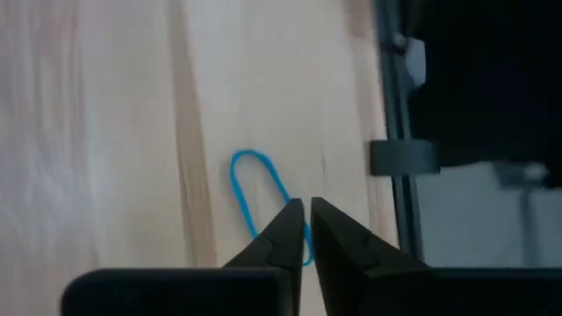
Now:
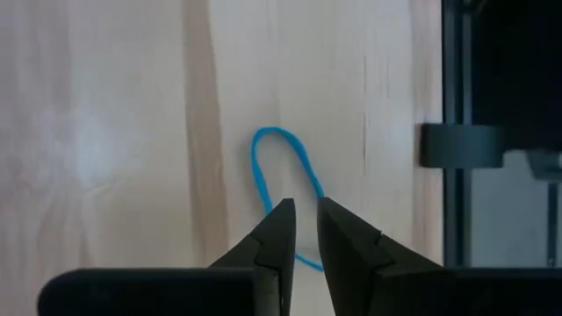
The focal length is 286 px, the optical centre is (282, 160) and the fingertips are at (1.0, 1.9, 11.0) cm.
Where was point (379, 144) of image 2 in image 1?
[336, 159]
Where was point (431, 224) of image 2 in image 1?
[386, 224]
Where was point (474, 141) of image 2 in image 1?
[415, 152]
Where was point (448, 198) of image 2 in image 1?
[398, 201]
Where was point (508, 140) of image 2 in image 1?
[445, 150]
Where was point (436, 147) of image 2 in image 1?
[383, 159]
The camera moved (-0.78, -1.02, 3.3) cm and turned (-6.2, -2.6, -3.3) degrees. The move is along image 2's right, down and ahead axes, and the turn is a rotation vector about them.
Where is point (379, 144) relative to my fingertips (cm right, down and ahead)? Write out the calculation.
In image 1: (336, 159)
Lens distortion: small
Corrected for the turn = (336, 159) rotated by (6.2, 2.6, 3.3) degrees = (351, 131)
Parallax in x = 351 - 379 = -28 px
Pixels from centre = 351 - 282 = 69 px
Depth = (focal length × move right - pixels from centre × move ahead) / parallax = (286 × (-0.78) - 69 × 3.3) / (-28) = (-223.08 - 227.7) / (-28) = -450.78 / (-28) = 16.1 cm
Right of the camera = (x - centre x) × depth / focal length = (379 - 282) × 16.1 / 286 = 5.5 cm
Down from the camera = (y - centre y) × depth / focal length = (144 - 160) × 16.1 / 286 = -0.9 cm
Offset = (right, down, depth) - fingertips = (5.5, -0.9, 16.1) - (1.0, 1.9, 11.0) = (4.5, -2.8, 5.1) cm
Would the fingertips close on that exact spot? no
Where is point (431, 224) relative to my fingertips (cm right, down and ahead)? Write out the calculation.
In image 1: (386, 224)
Lens distortion: small
Corrected for the turn = (386, 224) rotated by (6.2, 2.6, 3.3) degrees = (396, 199)
Parallax in x = 396 - 431 = -35 px
Pixels from centre = 396 - 282 = 114 px
Depth = (focal length × move right - pixels from centre × move ahead) / parallax = (286 × (-0.78) - 114 × 3.3) / (-35) = (-223.08 - 376.2) / (-35) = -599.28 / (-35) = 17.1 cm
Right of the camera = (x - centre x) × depth / focal length = (431 - 282) × 17.1 / 286 = 8.9 cm
Down from the camera = (y - centre y) × depth / focal length = (224 - 160) × 17.1 / 286 = 3.8 cm
Offset = (right, down, depth) - fingertips = (8.9, 3.8, 17.1) - (1.0, 1.9, 11.0) = (7.9, 1.9, 6.1) cm
Would the fingertips close on that exact spot? no
